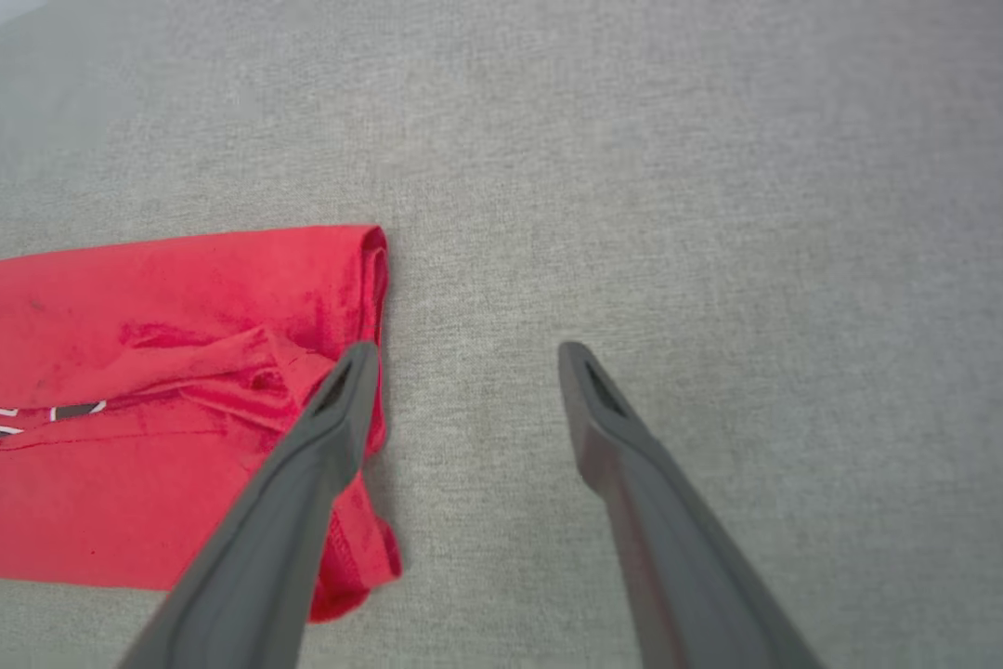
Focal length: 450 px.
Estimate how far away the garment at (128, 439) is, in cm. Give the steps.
Real size ≈ 14.4 cm
Edge pixels: (121, 245), (135, 587)
Size in the image = √((135 - 121)² + (587 - 245)²) = 342 px
Distance = focal length · real size / size in the image = 450 · 14.4 / 342 = 18.9 cm
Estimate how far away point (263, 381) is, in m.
0.174
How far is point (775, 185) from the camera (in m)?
0.164
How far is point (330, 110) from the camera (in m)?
0.217
